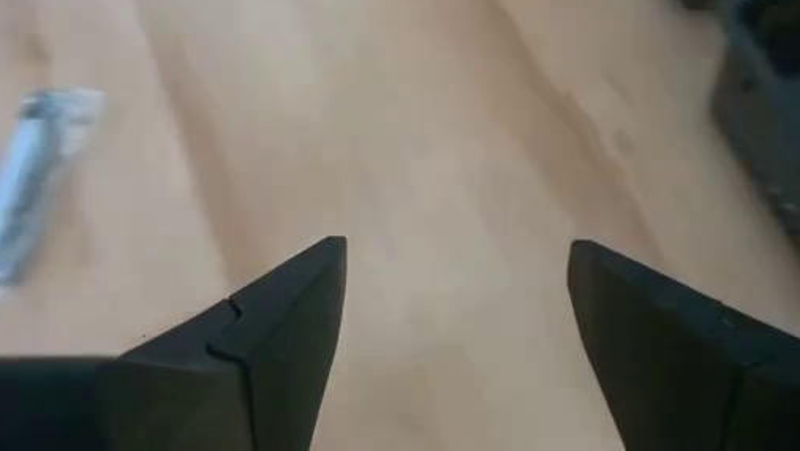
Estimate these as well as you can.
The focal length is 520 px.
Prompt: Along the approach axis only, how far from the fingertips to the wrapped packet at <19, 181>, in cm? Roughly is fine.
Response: 9 cm

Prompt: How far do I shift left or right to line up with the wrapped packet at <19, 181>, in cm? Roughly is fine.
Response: left 17 cm

